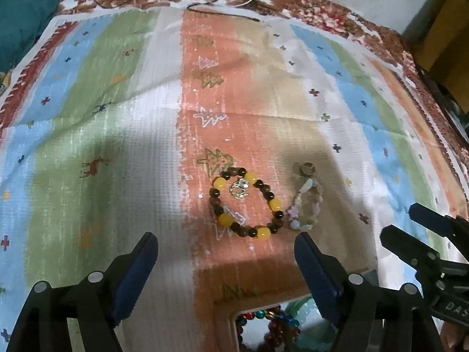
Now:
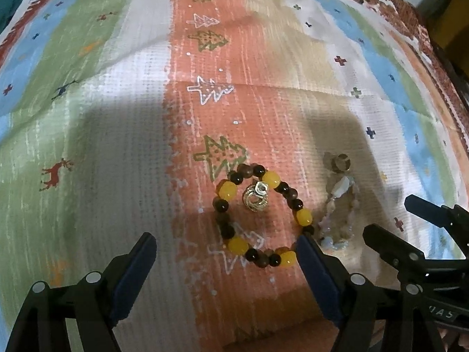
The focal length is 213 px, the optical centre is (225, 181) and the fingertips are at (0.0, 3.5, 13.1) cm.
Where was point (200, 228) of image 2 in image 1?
[199, 207]
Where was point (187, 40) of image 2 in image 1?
[193, 79]
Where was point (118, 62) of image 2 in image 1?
[144, 92]
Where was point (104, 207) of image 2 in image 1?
[132, 190]
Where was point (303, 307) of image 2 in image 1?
[277, 274]
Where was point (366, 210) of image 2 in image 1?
[329, 204]
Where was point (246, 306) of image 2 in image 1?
[231, 266]
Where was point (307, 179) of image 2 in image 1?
[279, 180]
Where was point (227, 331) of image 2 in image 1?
[216, 286]
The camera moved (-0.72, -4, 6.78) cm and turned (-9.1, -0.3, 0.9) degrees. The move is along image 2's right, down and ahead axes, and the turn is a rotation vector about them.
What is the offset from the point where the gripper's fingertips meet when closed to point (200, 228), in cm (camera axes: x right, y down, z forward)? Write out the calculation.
Match in image 1: (199, 207)
Lens distortion: small
Corrected for the turn = (199, 207) rotated by (9.1, 0.3, -0.9) degrees = (200, 173)
Parallax in y = 173 − 228 = -55 px
Pixels from centre = 173 − 181 = -8 px
Depth = (focal length × move down − pixels from centre × move ahead) / parallax = (213 × (-4) − (-8) × 6.78) / (-55) = (-852 − (-54.24)) / (-55) = -797.76 / (-55) = 14.5 cm
Right of the camera = (x − centre x) × depth / focal length = (200 − 225) × 14.5 / 213 = -1.7 cm
Down from the camera = (y − centre y) × depth / focal length = (228 − 181) × 14.5 / 213 = 3.2 cm
Offset = (right, down, depth) − fingertips = (-1.7, 3.2, 14.5) − (0.0, 3.5, 13.1) = (-1.7, -0.3, 1.4) cm
Between the fingers? maybe
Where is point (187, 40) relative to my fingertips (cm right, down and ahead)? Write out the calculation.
Match in image 1: (193, 79)
Lens distortion: too large to triangulate
Depth by eye ≈ 17.9 cm
Right of the camera ≈ -3.9 cm
Down from the camera ≈ -14.3 cm
Offset = (right, down, depth) − fingertips = (-3.9, -14.3, 17.9) − (0.0, 3.5, 13.1) = (-3.9, -17.8, 4.8) cm
Between the fingers? no
